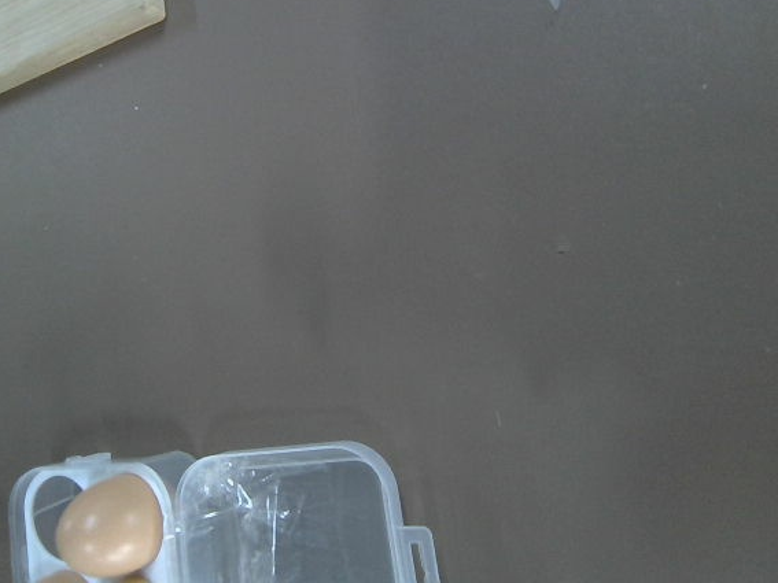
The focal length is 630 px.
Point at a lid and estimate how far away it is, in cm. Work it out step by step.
Location: (301, 513)
Edges: (179, 512), (401, 512)
Apparent span = 401 - 179 = 222 px
Actual span ≈ 10.2 cm
Depth = focal length · actual span / apparent span = 630 · 10.2 / 222 = 28.9 cm
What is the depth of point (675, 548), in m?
0.235
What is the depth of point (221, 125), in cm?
33.1
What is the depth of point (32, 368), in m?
0.377
